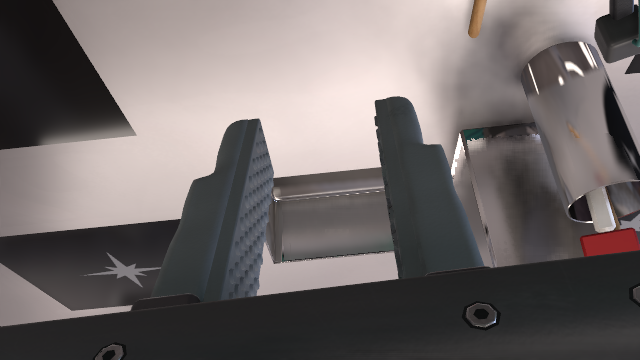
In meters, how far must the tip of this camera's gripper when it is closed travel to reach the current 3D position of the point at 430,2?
0.46

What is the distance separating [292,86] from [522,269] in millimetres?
609

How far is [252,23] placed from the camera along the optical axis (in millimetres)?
580

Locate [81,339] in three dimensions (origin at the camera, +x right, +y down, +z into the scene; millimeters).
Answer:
(-34, 23, 79)

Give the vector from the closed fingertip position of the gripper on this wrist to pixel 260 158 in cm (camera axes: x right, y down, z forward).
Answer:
(-1.7, 0.7, -1.2)

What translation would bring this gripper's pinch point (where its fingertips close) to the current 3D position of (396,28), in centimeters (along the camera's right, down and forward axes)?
(8.3, -15.3, 43.5)

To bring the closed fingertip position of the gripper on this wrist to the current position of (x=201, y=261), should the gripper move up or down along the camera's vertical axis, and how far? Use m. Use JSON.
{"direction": "down", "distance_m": 0.029}

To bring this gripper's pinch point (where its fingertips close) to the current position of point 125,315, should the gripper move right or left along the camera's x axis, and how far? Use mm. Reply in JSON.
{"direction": "left", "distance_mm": 30}

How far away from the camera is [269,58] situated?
625mm

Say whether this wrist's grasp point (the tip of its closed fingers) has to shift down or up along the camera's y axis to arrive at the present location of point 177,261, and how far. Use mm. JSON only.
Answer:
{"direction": "down", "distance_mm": 29}

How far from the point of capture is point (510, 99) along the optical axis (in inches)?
28.28

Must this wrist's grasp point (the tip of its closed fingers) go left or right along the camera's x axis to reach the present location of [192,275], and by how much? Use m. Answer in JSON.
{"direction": "left", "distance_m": 0.025}

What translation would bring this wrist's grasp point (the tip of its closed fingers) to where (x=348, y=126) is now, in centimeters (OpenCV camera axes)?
(3.8, -6.0, 58.0)

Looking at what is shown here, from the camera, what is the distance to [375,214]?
45.77 inches

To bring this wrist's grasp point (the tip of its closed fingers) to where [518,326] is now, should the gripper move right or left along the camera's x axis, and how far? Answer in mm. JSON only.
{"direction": "right", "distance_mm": 24}

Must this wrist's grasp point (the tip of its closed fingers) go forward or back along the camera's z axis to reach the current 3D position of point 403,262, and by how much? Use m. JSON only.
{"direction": "back", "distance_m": 0.064}

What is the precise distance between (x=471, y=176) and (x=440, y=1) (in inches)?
9.88

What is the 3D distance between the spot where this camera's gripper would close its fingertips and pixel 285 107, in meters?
0.55

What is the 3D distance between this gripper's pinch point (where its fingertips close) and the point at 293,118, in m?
0.56

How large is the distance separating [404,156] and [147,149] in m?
0.68
